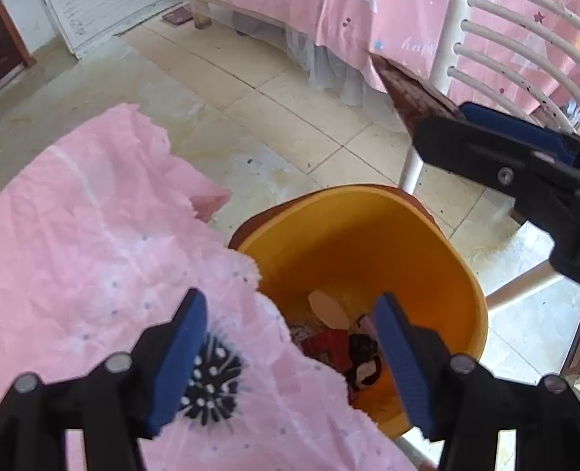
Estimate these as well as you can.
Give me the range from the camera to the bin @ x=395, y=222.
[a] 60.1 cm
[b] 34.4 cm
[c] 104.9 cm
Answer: [b] 34.4 cm
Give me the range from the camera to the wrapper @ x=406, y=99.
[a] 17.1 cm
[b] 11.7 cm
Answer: [b] 11.7 cm
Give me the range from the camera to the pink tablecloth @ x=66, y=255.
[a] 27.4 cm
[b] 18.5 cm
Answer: [b] 18.5 cm
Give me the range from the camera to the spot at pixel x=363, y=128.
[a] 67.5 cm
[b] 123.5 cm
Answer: [b] 123.5 cm
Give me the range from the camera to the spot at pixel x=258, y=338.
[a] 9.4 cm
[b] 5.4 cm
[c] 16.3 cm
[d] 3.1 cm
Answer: [c] 16.3 cm
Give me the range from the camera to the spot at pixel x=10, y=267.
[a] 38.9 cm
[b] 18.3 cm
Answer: [b] 18.3 cm
